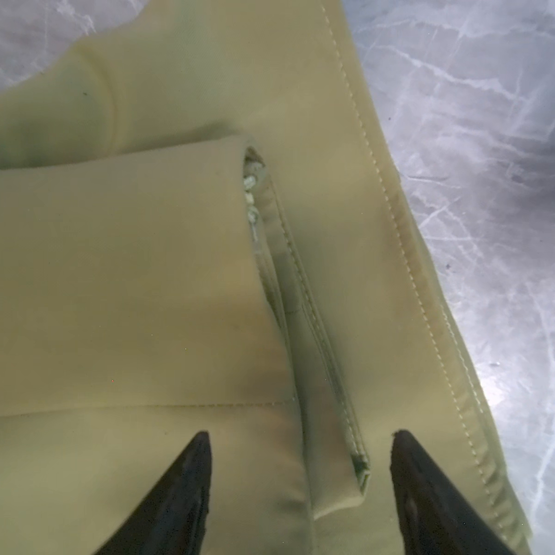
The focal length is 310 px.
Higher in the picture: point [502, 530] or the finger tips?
the finger tips
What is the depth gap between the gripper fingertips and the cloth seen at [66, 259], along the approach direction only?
0.03 metres
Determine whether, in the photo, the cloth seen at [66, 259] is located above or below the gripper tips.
above
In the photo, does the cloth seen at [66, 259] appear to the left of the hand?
yep
